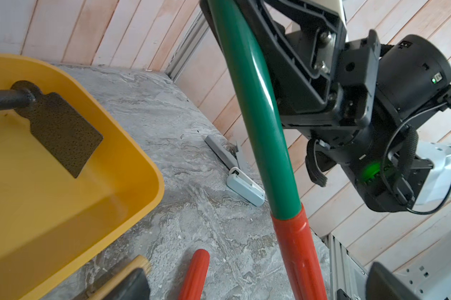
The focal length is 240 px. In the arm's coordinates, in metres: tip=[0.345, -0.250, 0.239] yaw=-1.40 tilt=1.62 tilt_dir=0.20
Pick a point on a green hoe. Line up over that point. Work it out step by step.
Green hoe: at (247, 86)
Where the gripper would land: below the picture
Error right in the picture ≈ -0.039 m
Error up in the picture ≈ 0.054 m
Picture right, in the arm's axes = (cos(yaw), sin(yaw)) = (cos(-1.40), sin(-1.40)) = (0.170, -0.985)
Picture up, in the arm's axes = (-sin(yaw), cos(yaw)) = (0.985, 0.170)
Move = error right · picture right + error up · picture up = -0.039 · (0.170, -0.985) + 0.054 · (0.985, 0.170) = (0.047, 0.048) m
Goal = tip + move = (0.345, -0.250) + (0.047, 0.048) = (0.392, -0.202) m
Distance to move = √(0.047² + 0.048²) = 0.067 m
Already lined up (within 0.02 m)? 0.067 ≥ 0.02, so no
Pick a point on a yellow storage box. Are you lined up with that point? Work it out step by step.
Yellow storage box: at (32, 215)
Where the gripper would land: below the picture
Error right in the picture ≈ -0.133 m
Error up in the picture ≈ 0.135 m
Picture right, in the arm's axes = (cos(yaw), sin(yaw)) = (cos(-1.40), sin(-1.40)) = (0.170, -0.985)
Picture up, in the arm's axes = (-sin(yaw), cos(yaw)) = (0.985, 0.170)
Move = error right · picture right + error up · picture up = -0.133 · (0.170, -0.985) + 0.135 · (0.985, 0.170) = (0.110, 0.154) m
Goal = tip + move = (0.345, -0.250) + (0.110, 0.154) = (0.455, -0.096) m
Distance to move = √(0.110² + 0.154²) = 0.189 m
Lined up (within 0.02 m)? 0.189 ≥ 0.02, so no
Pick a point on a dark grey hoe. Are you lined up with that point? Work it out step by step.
Dark grey hoe: at (61, 134)
Where the gripper would land: below the picture
Error right in the picture ≈ -0.175 m
Error up in the picture ≈ 0.216 m
Picture right, in the arm's axes = (cos(yaw), sin(yaw)) = (cos(-1.40), sin(-1.40)) = (0.170, -0.985)
Picture up, in the arm's axes = (-sin(yaw), cos(yaw)) = (0.985, 0.170)
Move = error right · picture right + error up · picture up = -0.175 · (0.170, -0.985) + 0.216 · (0.985, 0.170) = (0.183, 0.209) m
Goal = tip + move = (0.345, -0.250) + (0.183, 0.209) = (0.528, -0.041) m
Distance to move = √(0.183² + 0.209²) = 0.278 m
Lined up (within 0.02 m)? 0.278 ≥ 0.02, so no
